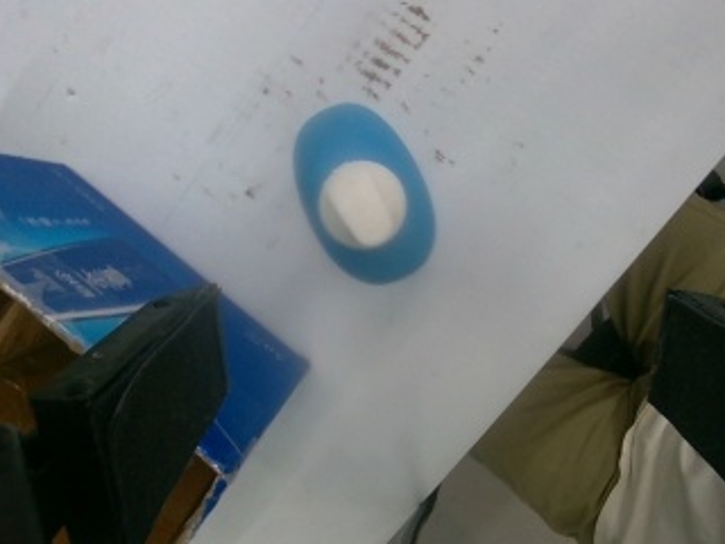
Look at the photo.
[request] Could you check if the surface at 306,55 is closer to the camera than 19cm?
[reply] No.
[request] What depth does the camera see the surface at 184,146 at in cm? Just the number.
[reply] 37.9
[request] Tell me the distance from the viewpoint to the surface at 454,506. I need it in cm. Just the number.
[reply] 98.7
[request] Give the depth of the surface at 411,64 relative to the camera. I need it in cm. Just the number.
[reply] 35.8
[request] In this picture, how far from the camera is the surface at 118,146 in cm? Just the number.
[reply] 38.4
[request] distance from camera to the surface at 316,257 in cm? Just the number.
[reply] 38.0
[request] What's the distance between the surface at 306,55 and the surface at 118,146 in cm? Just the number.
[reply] 15.9
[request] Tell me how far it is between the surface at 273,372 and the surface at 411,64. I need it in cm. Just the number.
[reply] 24.1
